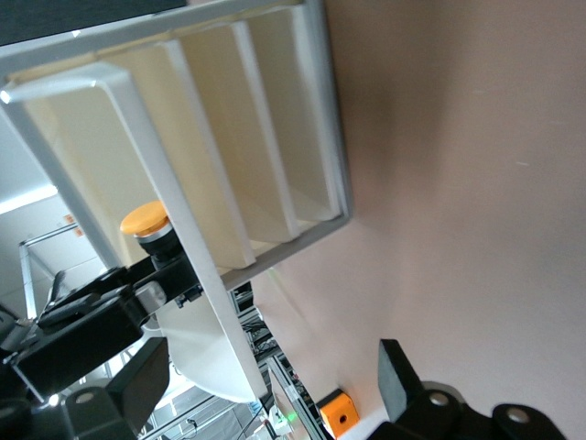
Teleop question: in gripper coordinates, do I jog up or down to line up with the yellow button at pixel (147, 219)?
up
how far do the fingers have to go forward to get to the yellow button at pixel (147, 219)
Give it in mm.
~104 mm
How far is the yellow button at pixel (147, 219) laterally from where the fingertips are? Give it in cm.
left: 10.0 cm
